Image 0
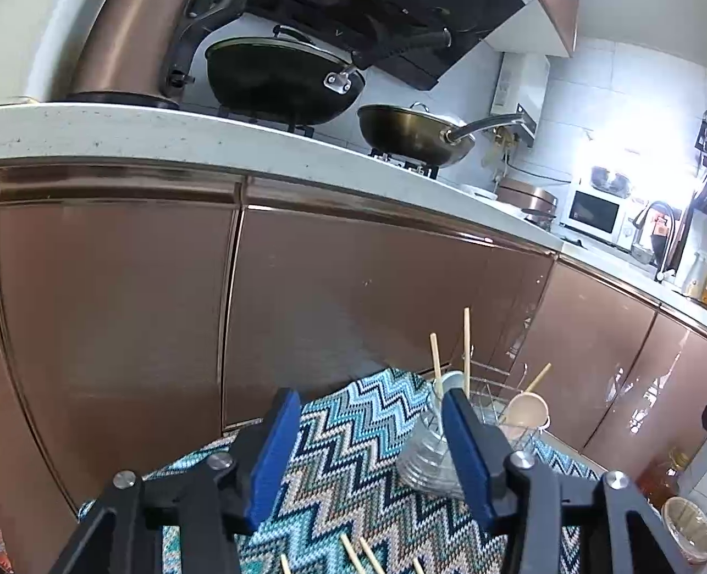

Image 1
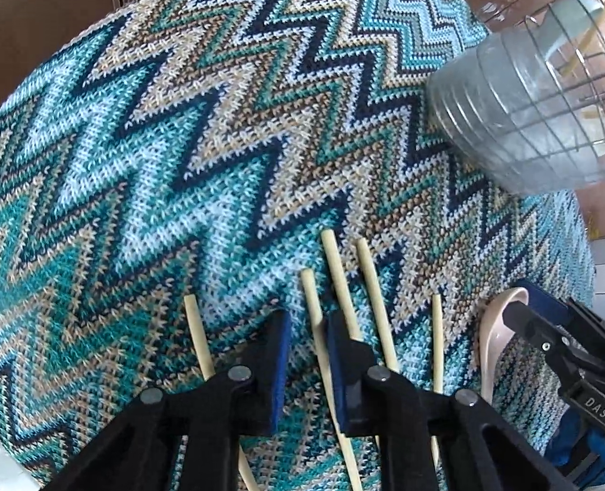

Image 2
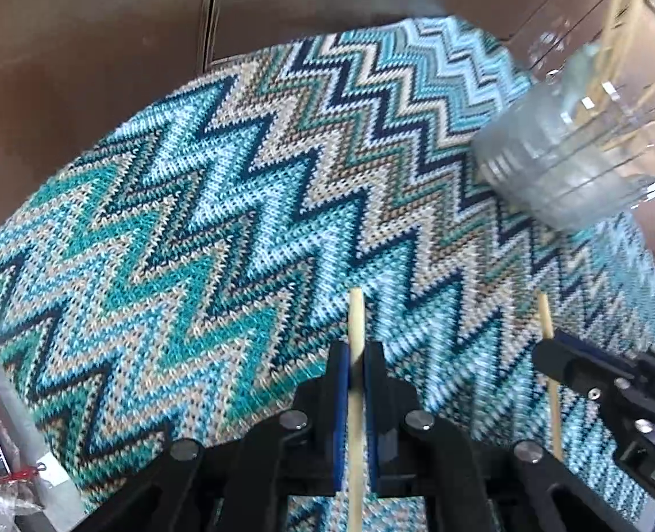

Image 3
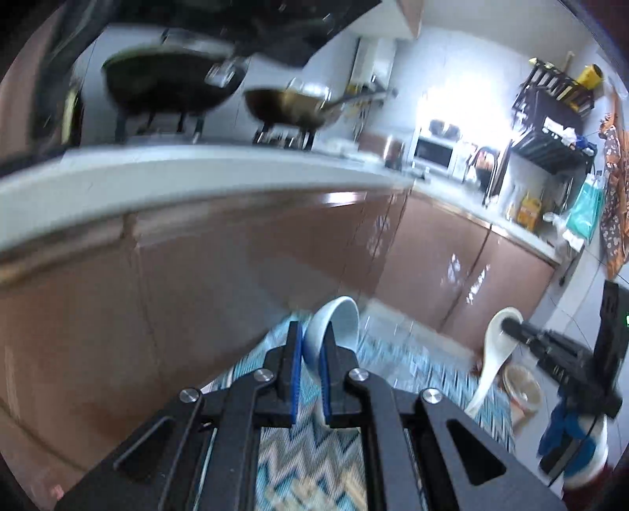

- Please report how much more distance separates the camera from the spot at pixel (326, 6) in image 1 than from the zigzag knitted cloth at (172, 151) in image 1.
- Around 36 mm deeper.
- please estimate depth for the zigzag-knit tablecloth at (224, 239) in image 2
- Roughly 176 mm.
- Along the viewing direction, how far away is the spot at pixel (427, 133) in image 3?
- Somewhere near 1334 mm.
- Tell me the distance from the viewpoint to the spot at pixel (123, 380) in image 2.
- Somewhere near 140 mm.
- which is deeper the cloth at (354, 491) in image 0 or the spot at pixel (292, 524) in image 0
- The cloth at (354, 491) in image 0.
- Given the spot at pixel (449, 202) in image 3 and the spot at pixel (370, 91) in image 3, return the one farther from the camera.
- My answer is the spot at pixel (449, 202) in image 3.
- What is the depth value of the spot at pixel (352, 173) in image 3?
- About 468 mm.
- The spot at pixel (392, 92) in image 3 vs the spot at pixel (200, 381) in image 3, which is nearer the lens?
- The spot at pixel (200, 381) in image 3.
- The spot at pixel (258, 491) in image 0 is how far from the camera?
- Approximately 69 mm.
